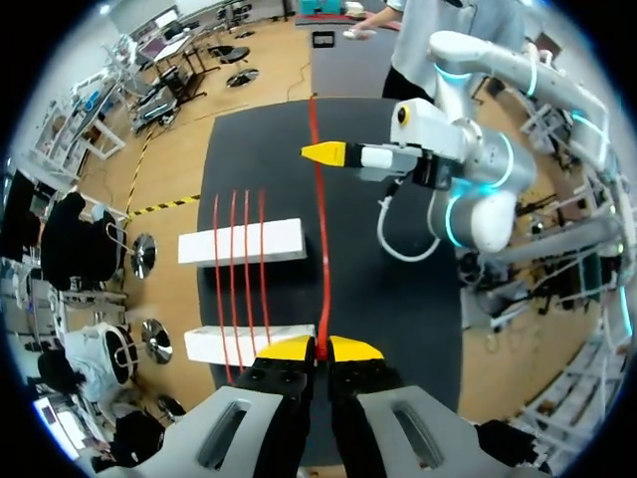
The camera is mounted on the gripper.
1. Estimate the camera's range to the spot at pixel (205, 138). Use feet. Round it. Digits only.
5
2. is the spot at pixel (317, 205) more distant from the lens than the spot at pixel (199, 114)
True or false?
false
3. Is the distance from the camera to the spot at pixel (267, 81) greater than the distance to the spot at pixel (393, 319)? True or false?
true
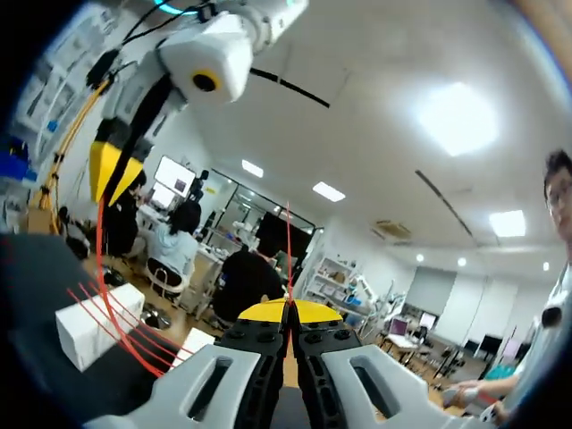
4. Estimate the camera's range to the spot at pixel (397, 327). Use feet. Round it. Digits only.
6
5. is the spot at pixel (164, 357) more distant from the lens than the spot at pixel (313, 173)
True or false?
false
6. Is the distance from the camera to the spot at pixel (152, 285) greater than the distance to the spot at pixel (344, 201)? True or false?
false
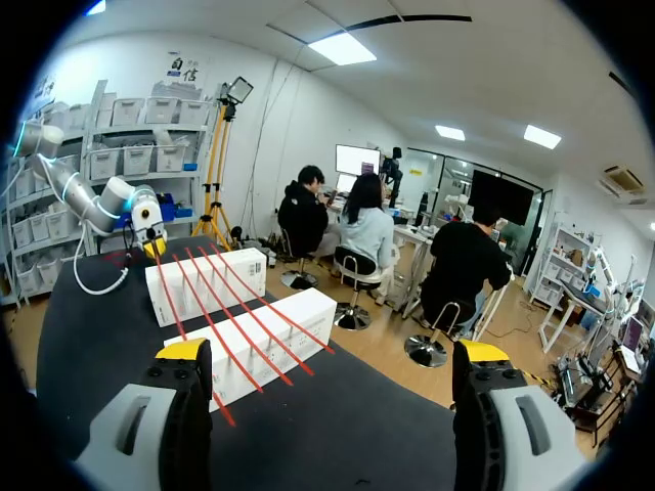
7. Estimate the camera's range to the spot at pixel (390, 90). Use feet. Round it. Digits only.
9
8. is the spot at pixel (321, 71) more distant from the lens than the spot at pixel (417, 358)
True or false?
true
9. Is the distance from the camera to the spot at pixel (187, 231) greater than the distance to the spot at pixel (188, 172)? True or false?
true
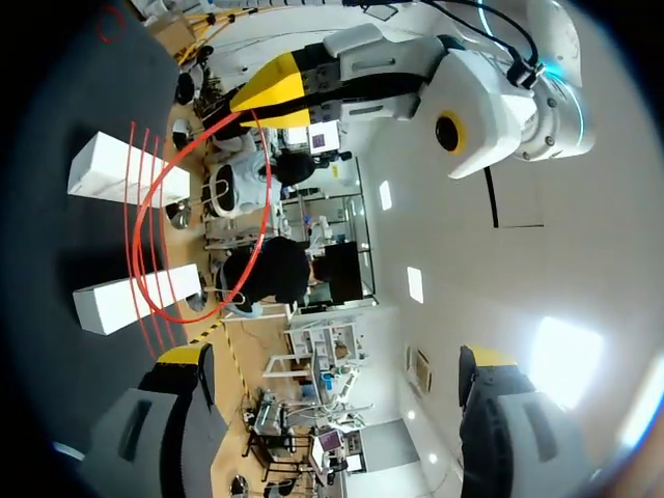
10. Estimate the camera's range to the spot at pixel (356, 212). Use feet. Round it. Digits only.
18
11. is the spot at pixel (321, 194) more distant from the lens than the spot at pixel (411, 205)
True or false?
true
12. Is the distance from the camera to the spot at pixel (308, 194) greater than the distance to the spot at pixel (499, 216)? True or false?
true
